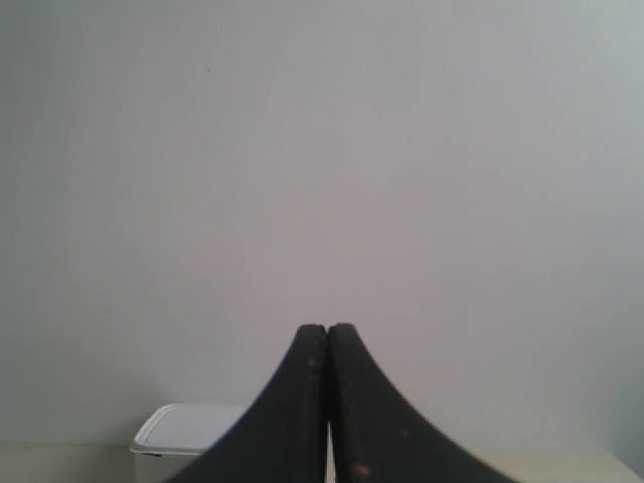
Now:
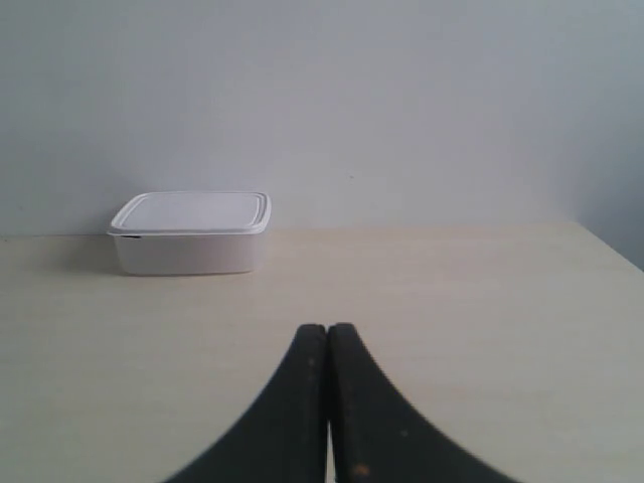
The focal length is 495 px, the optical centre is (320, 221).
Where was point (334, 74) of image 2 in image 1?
[358, 297]
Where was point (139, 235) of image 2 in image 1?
[160, 454]
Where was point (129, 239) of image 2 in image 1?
[150, 458]
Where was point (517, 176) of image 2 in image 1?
[542, 402]
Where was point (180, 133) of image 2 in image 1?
[213, 346]
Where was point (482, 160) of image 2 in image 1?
[504, 384]
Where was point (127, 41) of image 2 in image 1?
[178, 266]
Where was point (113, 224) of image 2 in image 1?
[136, 440]
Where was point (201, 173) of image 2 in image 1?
[227, 386]
